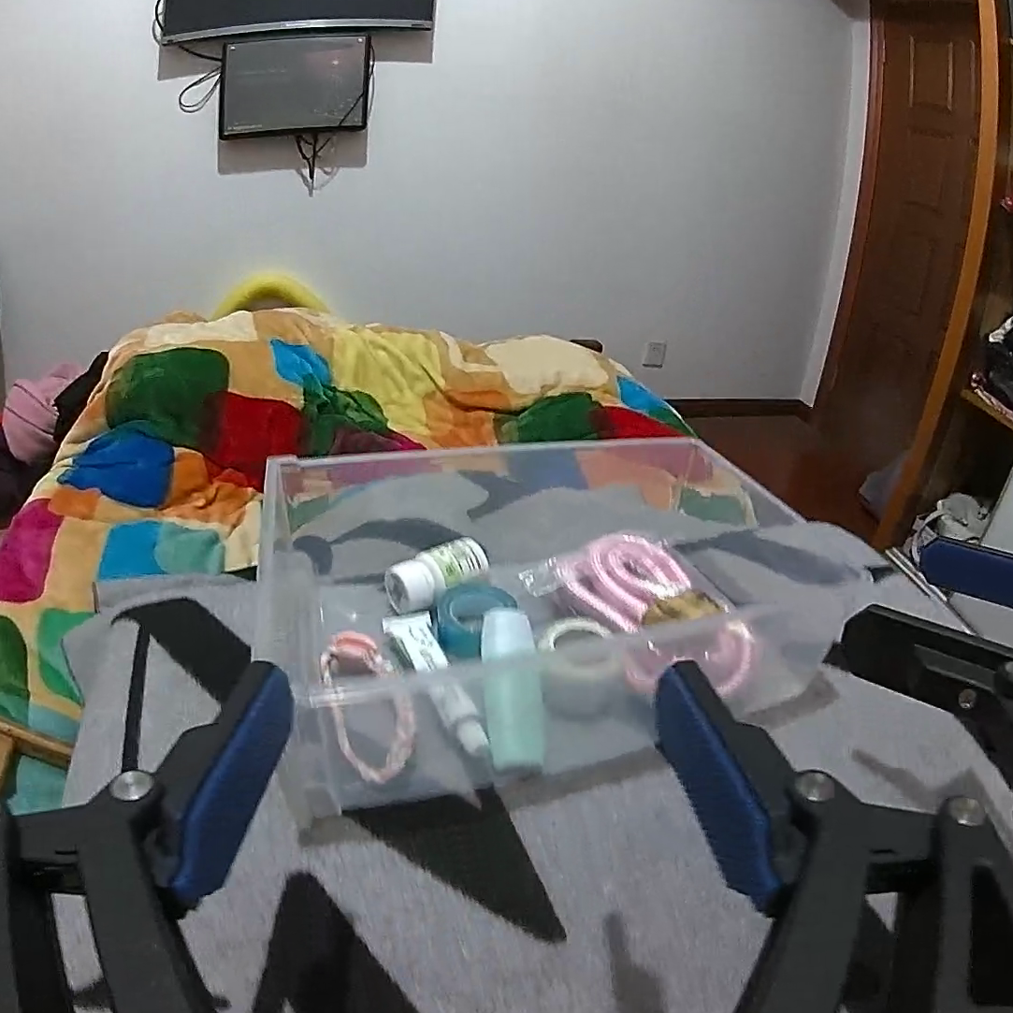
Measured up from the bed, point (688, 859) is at 0 centimetres.
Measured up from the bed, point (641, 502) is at 3 centimetres.
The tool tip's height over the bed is 10 centimetres.
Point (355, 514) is 4 centimetres above the bed.
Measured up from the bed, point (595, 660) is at 7 centimetres.
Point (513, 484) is 5 centimetres above the bed.
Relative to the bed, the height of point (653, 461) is 6 centimetres.
